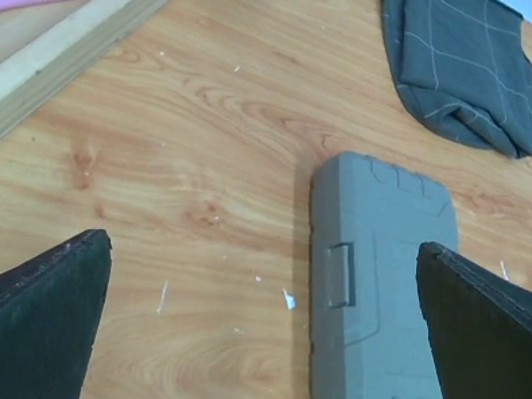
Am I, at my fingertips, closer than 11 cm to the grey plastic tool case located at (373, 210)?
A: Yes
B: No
B
